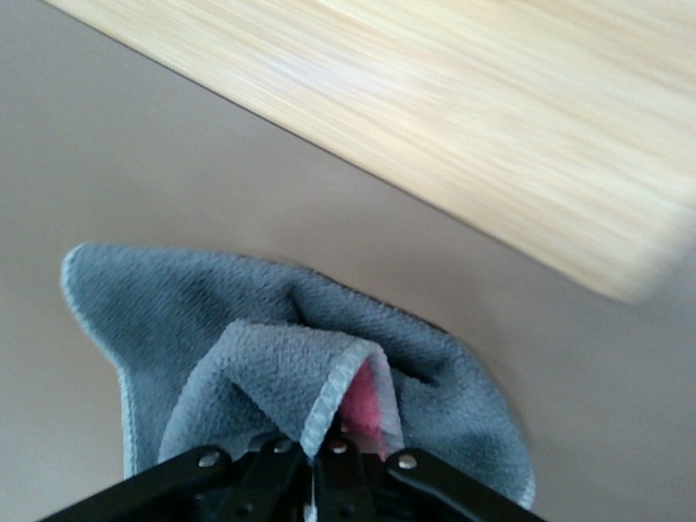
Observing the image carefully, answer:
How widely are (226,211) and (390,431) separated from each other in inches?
3.78

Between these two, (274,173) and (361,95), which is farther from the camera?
(274,173)

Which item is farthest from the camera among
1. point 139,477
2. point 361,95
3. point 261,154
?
point 261,154

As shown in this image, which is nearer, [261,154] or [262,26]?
[262,26]

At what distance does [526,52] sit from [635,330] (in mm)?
92

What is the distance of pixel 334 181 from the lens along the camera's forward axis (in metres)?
0.144

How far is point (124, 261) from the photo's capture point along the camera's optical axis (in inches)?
6.10

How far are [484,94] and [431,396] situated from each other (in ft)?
0.318

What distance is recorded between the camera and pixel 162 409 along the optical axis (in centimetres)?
16.1

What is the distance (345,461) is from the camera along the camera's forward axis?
11.1 cm

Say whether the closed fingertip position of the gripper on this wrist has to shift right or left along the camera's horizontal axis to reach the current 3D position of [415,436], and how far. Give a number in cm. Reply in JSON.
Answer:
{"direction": "right", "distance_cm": 3.3}

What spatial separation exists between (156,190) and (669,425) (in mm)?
200

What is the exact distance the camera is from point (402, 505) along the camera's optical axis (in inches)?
4.12

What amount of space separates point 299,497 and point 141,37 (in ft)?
0.492

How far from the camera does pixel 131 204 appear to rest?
0.542ft

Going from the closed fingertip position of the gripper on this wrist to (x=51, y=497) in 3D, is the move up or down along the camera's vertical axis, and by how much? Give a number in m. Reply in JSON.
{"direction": "down", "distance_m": 0.065}

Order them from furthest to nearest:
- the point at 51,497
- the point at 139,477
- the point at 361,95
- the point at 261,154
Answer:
the point at 51,497
the point at 261,154
the point at 361,95
the point at 139,477

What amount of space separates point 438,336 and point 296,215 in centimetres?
6.5

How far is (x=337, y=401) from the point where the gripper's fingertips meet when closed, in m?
0.049

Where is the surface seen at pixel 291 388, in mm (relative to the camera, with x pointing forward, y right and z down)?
(125, -17, 37)

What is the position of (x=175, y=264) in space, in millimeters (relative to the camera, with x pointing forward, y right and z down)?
(153, -64, 1)

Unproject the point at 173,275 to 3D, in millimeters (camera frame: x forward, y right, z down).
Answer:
(153, -65, 5)

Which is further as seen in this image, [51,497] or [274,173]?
[51,497]

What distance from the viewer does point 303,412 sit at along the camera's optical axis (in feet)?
0.409

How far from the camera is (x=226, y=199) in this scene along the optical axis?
0.155 m

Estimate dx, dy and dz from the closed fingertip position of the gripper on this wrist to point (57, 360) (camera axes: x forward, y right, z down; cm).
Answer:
(3.2, -12.7, -1.4)

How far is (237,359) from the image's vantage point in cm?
12.7
